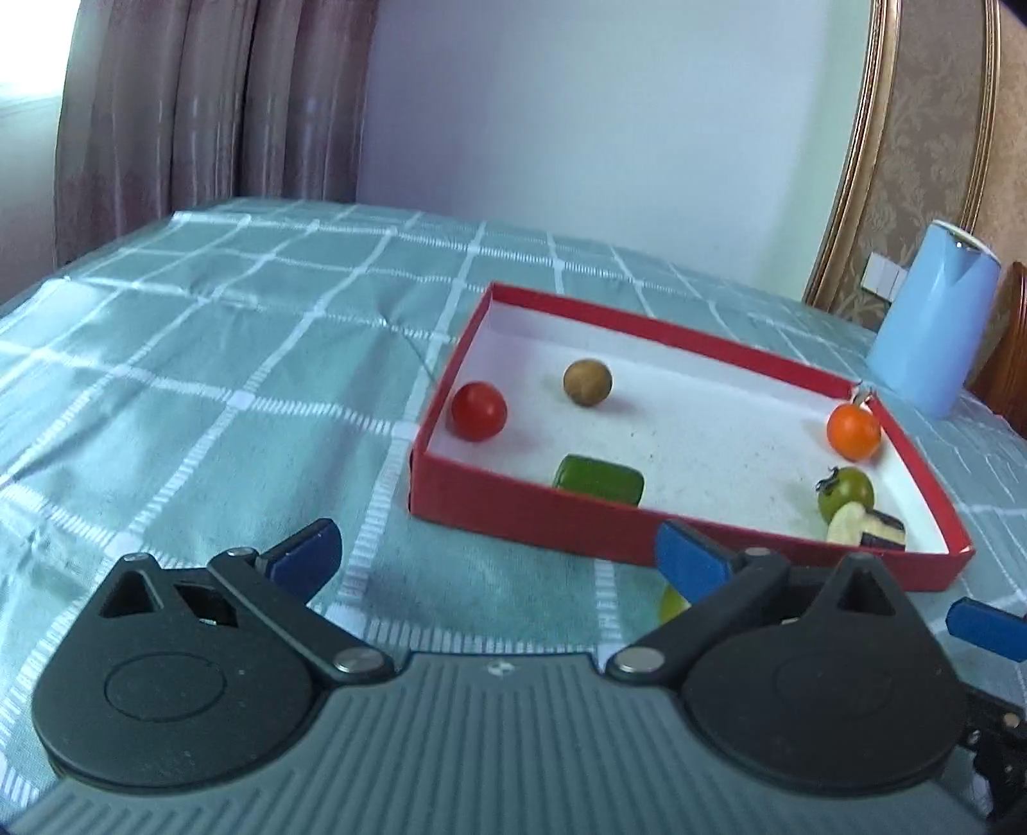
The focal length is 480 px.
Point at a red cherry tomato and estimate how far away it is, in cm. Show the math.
Pixel: (475, 410)
Opposite edges: (478, 381), (478, 441)
Size in pixels = 441 - 381 = 60 px
Real size ≈ 2.8 cm
Distance = focal length × real size / size in pixels = 480 × 2.8 / 60 = 22.4 cm
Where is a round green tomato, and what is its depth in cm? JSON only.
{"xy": [846, 485], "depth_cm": 20.4}
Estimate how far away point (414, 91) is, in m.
1.05
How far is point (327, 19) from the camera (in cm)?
82.6
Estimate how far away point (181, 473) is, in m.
0.17
